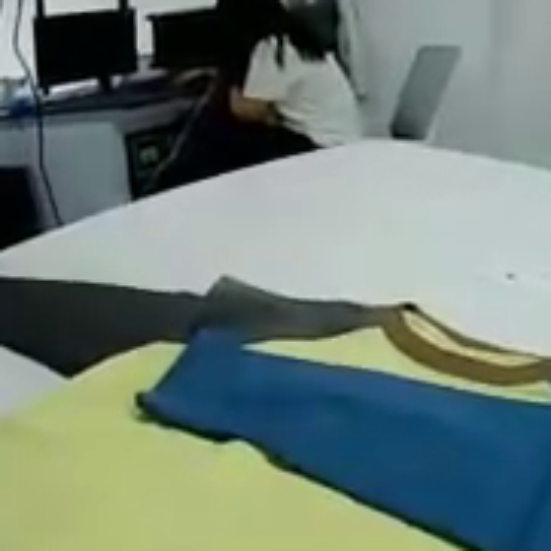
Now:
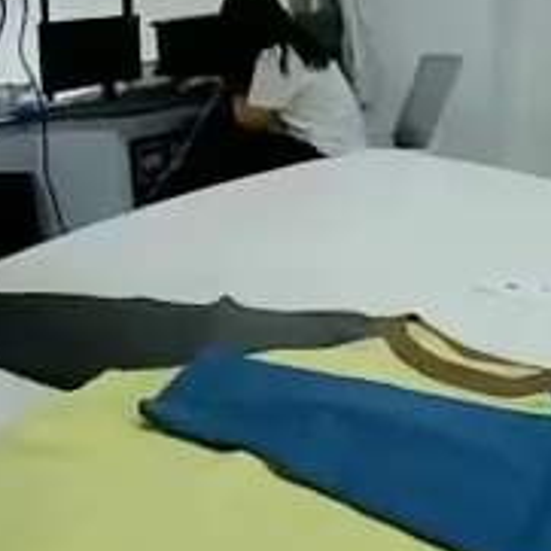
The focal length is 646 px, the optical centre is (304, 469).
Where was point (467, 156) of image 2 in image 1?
[464, 147]
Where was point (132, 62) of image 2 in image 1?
[128, 55]
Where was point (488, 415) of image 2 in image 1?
[485, 404]
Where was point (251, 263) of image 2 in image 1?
[250, 250]
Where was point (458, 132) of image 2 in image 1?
[454, 123]
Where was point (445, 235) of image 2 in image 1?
[443, 226]
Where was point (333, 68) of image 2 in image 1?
[329, 60]
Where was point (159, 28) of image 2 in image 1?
[155, 22]
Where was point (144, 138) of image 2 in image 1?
[140, 131]
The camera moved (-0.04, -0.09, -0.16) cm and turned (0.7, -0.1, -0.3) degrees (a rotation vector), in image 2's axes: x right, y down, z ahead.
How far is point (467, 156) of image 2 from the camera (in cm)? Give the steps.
Match in image 1: (464, 147)
Lens distortion: too large to triangulate
Estimated depth ~ 247.4 cm
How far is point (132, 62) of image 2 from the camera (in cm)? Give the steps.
Match in image 1: (128, 55)
Lens distortion: too large to triangulate
Estimated depth ~ 258.4 cm
